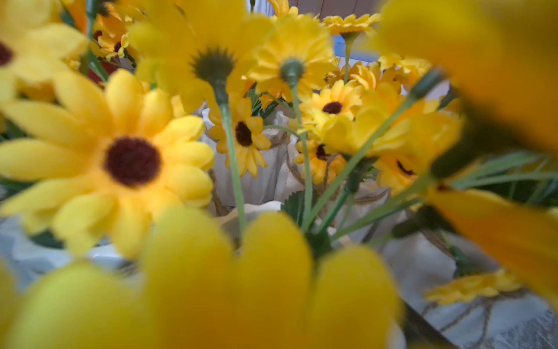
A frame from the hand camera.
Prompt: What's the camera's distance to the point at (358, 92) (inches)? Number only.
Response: 4.2

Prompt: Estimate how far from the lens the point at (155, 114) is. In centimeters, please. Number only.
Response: 7.2

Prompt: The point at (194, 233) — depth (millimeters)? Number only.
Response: 41

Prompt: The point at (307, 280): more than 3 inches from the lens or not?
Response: no

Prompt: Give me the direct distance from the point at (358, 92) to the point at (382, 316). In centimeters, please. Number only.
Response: 9.8

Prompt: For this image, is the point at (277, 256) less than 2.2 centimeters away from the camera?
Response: no

